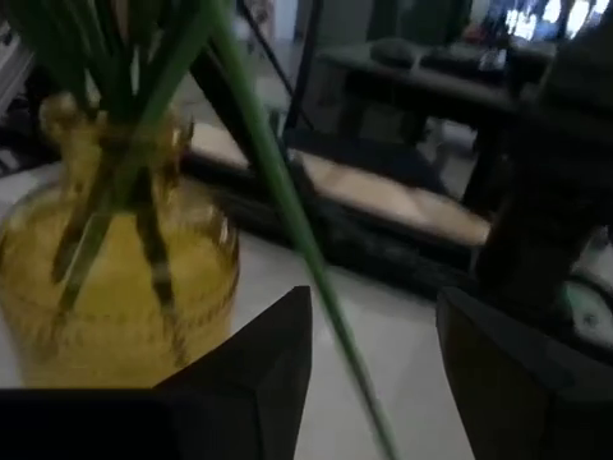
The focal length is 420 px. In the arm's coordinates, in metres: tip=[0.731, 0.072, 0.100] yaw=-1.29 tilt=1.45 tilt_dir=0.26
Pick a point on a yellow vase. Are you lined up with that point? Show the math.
Yellow vase: pixel (146, 320)
Going straight down, the gripper lands: below the picture
Offset right in the picture ~ -0.057 m
Offset up in the picture ~ -0.007 m (as if seen from straight overhead; perspective puts the point's pixel above the landing spot)
Picture right, in the arm's axes = (cos(yaw), sin(yaw)) = (cos(-1.29), sin(-1.29)) = (0.277, -0.961)
Picture up, in the arm's axes = (-sin(yaw), cos(yaw)) = (0.961, 0.277)
Move = offset right * picture right + offset up * picture up = -0.057 * (0.277, -0.961) + (-0.007) * (0.961, 0.277) = (-0.023, 0.053) m
Target = tip + move = (0.731, 0.072) + (-0.023, 0.053) = (0.708, 0.125) m
Distance to move = sqrt((-0.023)**2 + 0.053**2) = 0.058 m
Lined up (within 0.02 m)? 0.058 >= 0.02, so no
